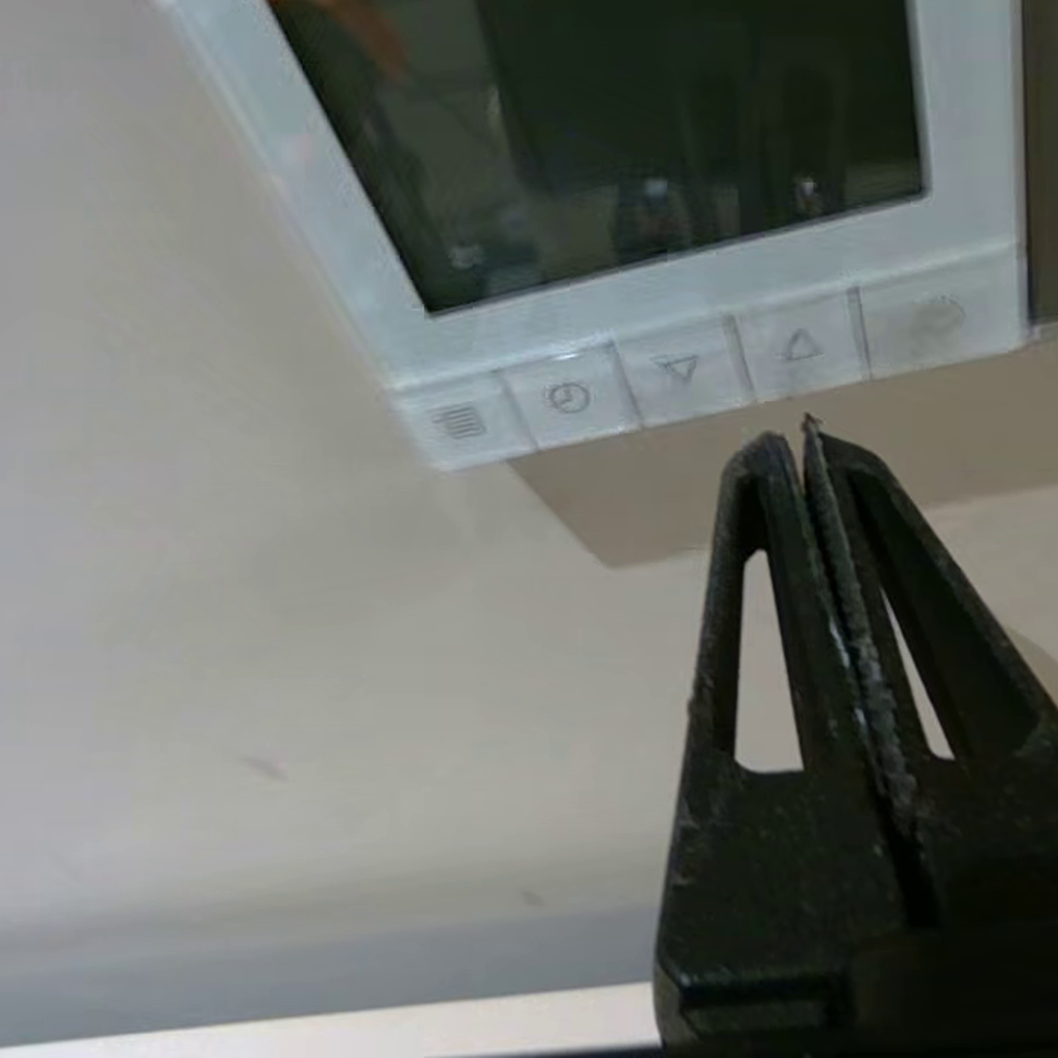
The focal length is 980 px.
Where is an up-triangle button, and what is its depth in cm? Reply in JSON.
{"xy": [800, 348], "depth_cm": 12.6}
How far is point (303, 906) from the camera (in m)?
0.278
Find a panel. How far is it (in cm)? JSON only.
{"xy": [966, 117], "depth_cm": 10.6}
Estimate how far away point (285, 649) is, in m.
0.196
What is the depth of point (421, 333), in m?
0.125
